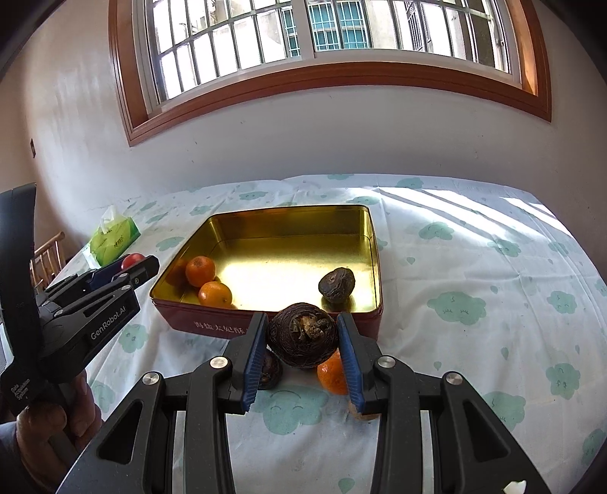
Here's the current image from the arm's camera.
Ignore everything else; how wide is the small dark wrinkled fruit near <336, 285>? Measure in cm.
=> Around 3.7 centimetres across.
Estimate how far from the lens the tin near <373, 243> is. Measure in cm.
=> About 23.4 centimetres.
Order the cloud-print cloth near <493, 304> and the dark brown wrinkled fruit near <302, 334> by distance to the camera: which is closest?
=> That's the dark brown wrinkled fruit.
I want to know how far the small dark wrinkled fruit near <336, 285> is from the camera. Measure in cm.
=> Approximately 22.3 centimetres.
